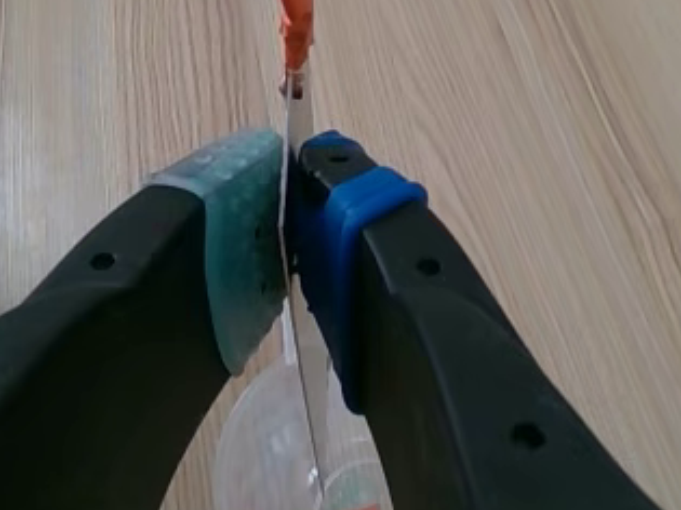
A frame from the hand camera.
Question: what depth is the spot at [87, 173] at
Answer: 46.1 centimetres

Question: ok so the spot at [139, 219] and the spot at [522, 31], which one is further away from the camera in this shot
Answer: the spot at [522, 31]

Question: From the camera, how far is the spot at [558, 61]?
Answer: 46.8 centimetres

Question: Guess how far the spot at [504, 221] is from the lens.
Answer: 42.8 centimetres

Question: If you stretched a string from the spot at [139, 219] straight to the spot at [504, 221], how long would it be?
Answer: 34.7 centimetres

